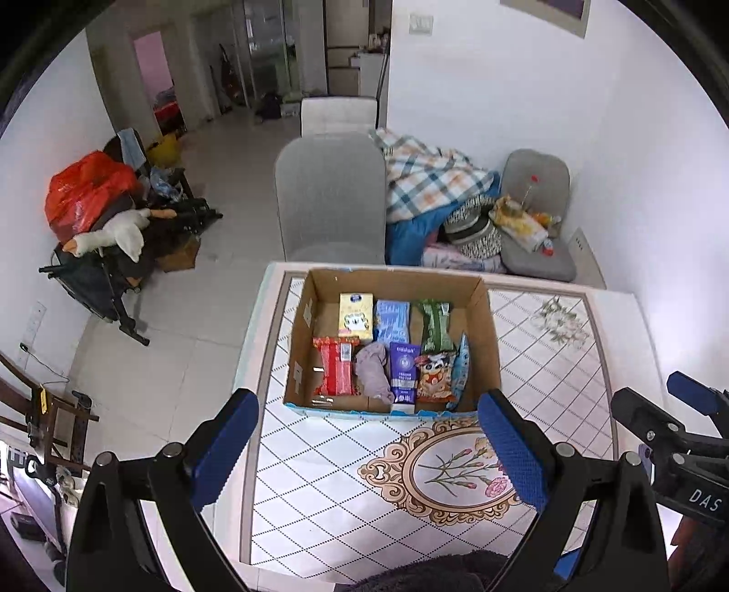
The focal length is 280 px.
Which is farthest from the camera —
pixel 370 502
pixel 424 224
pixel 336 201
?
pixel 424 224

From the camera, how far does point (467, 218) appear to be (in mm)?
1029

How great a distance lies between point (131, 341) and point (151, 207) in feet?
2.814

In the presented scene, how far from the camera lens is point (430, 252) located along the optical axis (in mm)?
1129

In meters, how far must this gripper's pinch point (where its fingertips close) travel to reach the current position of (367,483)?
0.376

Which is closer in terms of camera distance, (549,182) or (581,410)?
(581,410)

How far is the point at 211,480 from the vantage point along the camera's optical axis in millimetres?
65

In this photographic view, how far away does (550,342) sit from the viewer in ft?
1.765

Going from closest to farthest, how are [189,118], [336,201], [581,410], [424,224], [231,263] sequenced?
[581,410]
[336,201]
[424,224]
[231,263]
[189,118]

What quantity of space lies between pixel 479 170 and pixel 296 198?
0.725 meters

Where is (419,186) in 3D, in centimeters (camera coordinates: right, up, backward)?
(19.4, 45.6, -94.8)

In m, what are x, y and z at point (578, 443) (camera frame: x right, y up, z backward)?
(0.447, -0.282, -0.413)

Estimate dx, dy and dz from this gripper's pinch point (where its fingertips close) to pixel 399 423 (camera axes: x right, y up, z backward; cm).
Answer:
(5.7, -16.4, -33.0)

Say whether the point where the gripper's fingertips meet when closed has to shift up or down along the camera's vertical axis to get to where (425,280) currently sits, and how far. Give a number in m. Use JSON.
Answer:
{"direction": "up", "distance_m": 0.089}

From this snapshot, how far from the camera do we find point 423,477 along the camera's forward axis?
0.410m

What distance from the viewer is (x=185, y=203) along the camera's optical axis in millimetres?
1499

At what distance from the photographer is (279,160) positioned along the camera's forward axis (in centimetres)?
77.9

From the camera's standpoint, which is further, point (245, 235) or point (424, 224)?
point (245, 235)

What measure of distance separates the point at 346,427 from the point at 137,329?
1.637m

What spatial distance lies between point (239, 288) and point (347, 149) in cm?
103.7

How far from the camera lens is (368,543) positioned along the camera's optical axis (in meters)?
0.345

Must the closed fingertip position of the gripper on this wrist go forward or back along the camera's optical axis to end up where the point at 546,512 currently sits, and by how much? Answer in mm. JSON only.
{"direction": "back", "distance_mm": 87}

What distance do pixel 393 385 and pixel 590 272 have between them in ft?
3.494

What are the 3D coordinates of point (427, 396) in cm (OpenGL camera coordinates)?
(10.3, -14.9, -45.8)

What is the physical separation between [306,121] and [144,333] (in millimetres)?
1518

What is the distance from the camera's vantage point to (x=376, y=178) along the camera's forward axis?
0.834 meters

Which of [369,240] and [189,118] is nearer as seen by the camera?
[369,240]
